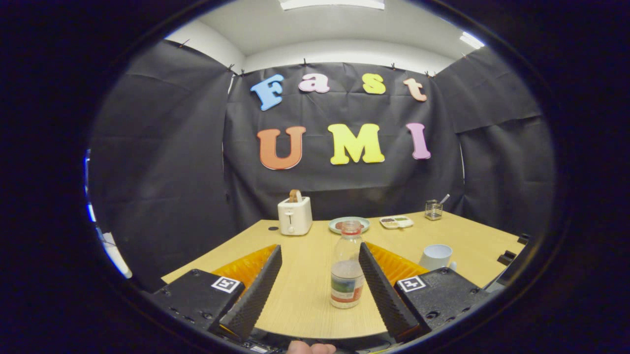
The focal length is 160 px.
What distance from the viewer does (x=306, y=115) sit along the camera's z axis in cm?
96.8

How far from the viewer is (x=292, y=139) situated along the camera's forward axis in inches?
37.82

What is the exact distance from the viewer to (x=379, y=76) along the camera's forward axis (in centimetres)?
96.1

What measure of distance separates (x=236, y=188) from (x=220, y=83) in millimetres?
979

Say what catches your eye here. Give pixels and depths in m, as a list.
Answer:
- wooden table [305,295]: 0.292 m

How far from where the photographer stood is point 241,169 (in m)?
0.950

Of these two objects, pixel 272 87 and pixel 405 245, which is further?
pixel 272 87

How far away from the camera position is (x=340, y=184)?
0.936 m

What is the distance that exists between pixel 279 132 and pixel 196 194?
67.8 cm

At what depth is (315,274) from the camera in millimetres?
382

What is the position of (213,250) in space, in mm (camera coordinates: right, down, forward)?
(-401, 294, 461)

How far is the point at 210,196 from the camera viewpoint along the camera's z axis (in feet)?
2.678

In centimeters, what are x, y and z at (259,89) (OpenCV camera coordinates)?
(-47.5, -84.7, 99.1)

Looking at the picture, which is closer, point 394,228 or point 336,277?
point 336,277

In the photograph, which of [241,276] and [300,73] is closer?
[241,276]

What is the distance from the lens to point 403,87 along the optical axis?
3.082 ft

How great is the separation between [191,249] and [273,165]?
789mm

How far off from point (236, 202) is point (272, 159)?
1.352 ft
